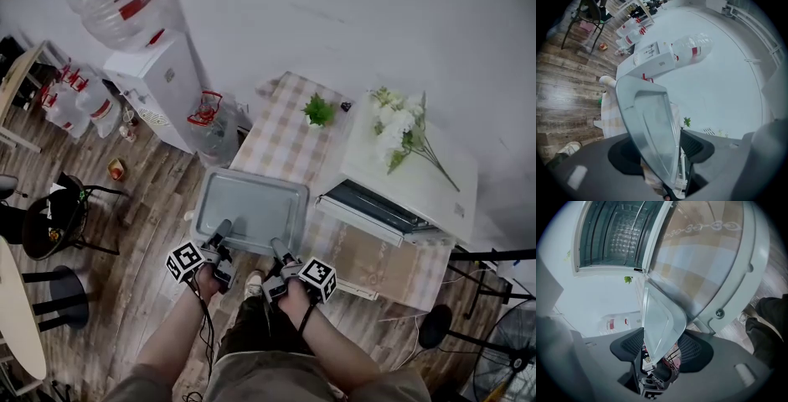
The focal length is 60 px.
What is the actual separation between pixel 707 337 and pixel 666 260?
153 mm

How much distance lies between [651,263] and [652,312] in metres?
0.166

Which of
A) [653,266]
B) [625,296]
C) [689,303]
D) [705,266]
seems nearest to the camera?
[705,266]

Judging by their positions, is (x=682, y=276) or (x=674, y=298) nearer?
(x=682, y=276)

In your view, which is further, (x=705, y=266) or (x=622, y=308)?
(x=622, y=308)

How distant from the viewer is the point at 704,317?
59 mm

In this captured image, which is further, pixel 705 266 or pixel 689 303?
pixel 689 303

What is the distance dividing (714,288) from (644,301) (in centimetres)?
19.7

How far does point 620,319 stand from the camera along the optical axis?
73.5cm

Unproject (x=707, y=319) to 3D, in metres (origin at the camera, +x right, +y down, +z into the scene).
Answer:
(0.053, 0.022, 0.056)

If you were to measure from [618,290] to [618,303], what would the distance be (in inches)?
7.12

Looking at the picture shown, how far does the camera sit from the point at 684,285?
8.5 cm

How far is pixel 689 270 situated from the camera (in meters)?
0.075

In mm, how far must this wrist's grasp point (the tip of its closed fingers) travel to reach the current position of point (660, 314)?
34

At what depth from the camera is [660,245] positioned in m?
0.131

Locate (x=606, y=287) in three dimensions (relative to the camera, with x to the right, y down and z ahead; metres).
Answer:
(-0.553, -0.123, 0.475)

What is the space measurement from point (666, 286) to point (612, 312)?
0.931 metres

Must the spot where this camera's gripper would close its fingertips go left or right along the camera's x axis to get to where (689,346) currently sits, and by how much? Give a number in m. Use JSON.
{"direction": "right", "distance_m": 0.042}

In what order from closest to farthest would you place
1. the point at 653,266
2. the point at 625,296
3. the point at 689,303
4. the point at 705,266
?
the point at 705,266, the point at 689,303, the point at 653,266, the point at 625,296

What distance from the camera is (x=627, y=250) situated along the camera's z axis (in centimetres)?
26.6

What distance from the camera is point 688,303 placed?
0.266ft

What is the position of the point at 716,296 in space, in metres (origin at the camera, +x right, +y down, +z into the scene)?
(0.056, -0.003, 0.047)

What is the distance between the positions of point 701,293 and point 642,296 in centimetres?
27.8

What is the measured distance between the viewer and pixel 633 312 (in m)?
0.866

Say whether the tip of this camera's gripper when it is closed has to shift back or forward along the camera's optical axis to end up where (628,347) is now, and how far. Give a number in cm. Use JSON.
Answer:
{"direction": "back", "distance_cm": 5.5}

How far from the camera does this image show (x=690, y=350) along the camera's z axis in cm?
5.5

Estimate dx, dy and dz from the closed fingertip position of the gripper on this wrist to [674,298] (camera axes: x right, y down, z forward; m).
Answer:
(0.030, -0.056, 0.000)
